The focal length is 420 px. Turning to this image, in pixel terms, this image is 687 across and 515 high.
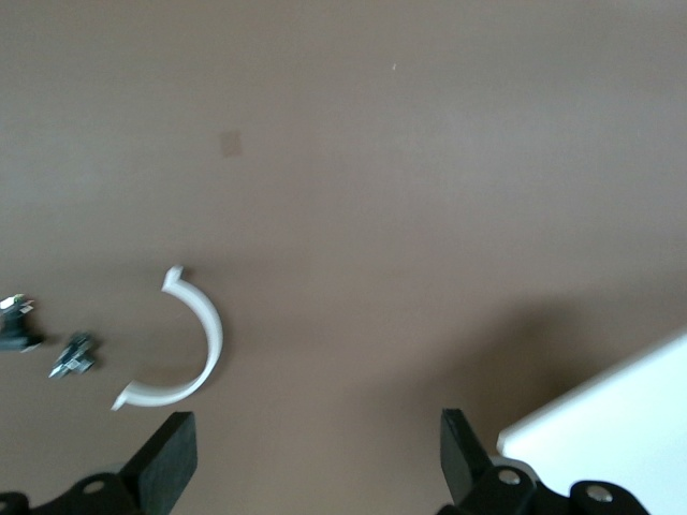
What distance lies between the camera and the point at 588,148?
1.715 ft

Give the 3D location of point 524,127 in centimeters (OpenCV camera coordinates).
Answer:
(22.0, -16.8, 51.4)

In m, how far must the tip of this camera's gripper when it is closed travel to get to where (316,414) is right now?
0.42

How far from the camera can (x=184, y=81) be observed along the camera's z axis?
48.1 centimetres

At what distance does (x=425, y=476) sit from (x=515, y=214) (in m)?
0.38

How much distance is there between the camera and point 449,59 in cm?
49.5

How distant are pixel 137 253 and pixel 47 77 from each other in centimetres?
22.1

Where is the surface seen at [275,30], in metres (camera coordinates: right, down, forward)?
(-0.083, -0.268, 0.478)

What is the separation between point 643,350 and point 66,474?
0.80m

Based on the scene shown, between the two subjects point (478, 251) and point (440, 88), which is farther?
point (478, 251)

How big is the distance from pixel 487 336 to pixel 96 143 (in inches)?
21.43

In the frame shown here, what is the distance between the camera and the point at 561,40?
0.50 m

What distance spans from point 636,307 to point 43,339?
0.78 meters

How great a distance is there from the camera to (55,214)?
496 millimetres

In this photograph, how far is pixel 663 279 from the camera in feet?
1.83

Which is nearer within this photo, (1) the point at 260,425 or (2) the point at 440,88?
(2) the point at 440,88

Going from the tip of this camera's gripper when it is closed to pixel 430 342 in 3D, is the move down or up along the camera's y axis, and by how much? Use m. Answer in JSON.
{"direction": "down", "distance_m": 0.045}

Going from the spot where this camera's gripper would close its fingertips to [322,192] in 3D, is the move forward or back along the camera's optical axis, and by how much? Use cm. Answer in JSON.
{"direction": "forward", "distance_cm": 34.7}

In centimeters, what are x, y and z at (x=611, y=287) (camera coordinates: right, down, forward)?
(35.5, 3.3, 55.4)

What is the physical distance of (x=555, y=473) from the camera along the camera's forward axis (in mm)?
370

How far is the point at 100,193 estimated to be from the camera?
0.50 metres

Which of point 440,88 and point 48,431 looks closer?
point 440,88

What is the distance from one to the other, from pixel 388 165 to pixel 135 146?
302 mm

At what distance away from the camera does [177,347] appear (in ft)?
1.74

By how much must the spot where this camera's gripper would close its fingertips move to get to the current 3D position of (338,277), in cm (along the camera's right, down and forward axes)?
(0.0, -4.3, 36.5)
